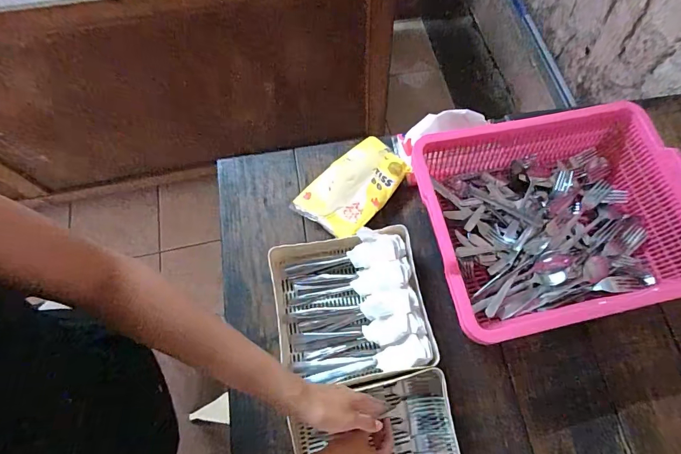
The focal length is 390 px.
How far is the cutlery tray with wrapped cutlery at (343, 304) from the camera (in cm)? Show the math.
Edges: (277, 324), (421, 295)
Actual span: about 22.0 cm
Span in pixels = sqrt((421 - 277)^2 + (324 - 295)^2) = 147 px
Depth = focal length * actual span / span in pixels = 390 * 22.0 / 147 = 58.4 cm
